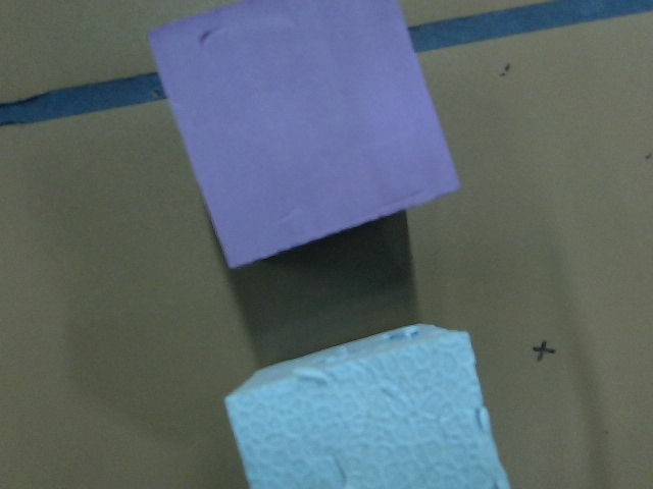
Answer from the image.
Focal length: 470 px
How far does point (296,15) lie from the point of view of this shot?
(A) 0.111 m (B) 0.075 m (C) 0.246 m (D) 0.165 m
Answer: A
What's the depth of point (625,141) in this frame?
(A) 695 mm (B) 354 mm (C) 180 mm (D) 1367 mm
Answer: C
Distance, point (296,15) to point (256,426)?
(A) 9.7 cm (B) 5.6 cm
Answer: A
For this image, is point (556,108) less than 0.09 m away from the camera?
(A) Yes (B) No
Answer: B
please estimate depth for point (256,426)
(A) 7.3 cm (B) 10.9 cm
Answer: B
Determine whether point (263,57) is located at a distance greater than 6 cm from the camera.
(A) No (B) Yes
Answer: B
